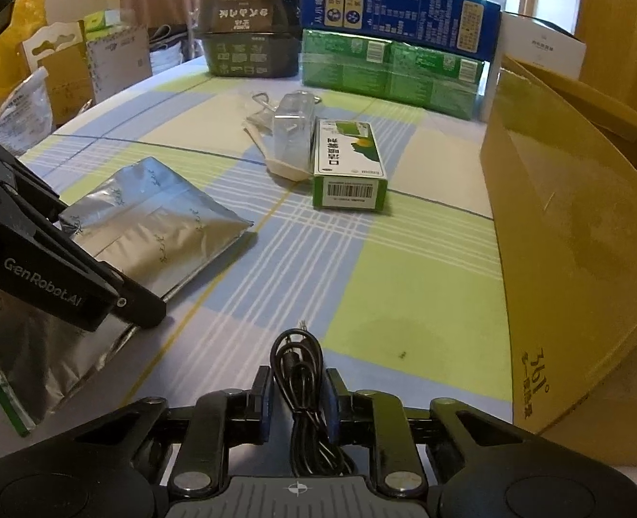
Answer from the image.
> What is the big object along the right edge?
It is an open brown cardboard box.
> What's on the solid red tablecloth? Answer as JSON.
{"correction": "The tablecloth isn't solid red; it has a blue, green and white checked pattern.", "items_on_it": ["silver foil pouch", "small green and white box", "brown cardboard box"]}
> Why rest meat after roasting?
To help it keep its juices
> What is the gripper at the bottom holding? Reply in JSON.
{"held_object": "coiled black cable"}
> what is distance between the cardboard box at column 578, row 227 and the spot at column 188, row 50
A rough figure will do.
About 1.76 m.
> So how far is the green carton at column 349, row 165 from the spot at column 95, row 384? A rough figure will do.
Somewhere around 0.23 m.
